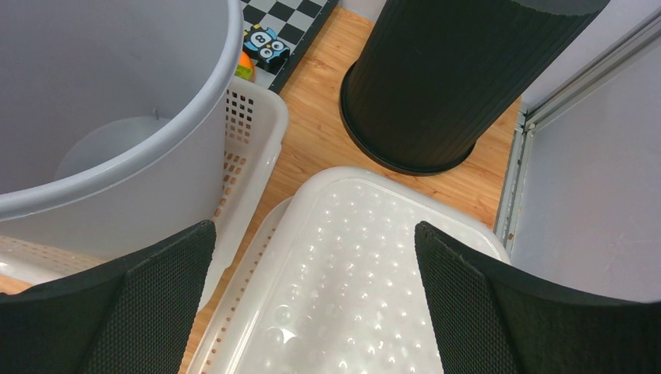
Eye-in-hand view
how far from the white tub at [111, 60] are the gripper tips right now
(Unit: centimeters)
Around 34.1 cm.
